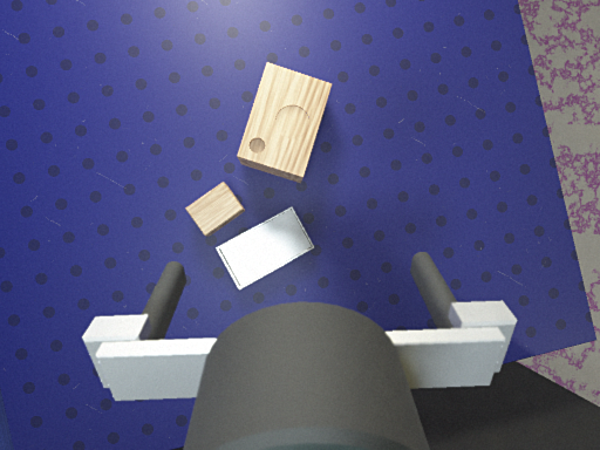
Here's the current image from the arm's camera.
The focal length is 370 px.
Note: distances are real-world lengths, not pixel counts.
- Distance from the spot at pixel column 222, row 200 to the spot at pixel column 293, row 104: 150 millimeters
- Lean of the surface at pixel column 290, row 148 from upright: 90 deg
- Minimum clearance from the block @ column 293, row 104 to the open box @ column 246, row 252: 36 millimeters
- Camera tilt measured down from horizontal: 87 deg
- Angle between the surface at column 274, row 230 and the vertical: 90 deg
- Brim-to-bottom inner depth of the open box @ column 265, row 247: 19 millimeters
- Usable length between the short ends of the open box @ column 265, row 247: 110 millimeters
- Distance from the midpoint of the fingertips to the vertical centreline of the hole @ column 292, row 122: 155 millimeters
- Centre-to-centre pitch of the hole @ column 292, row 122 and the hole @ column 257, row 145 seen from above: 53 millimeters
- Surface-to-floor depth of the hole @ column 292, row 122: 3 millimeters
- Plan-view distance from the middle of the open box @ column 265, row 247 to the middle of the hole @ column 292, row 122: 162 millimeters
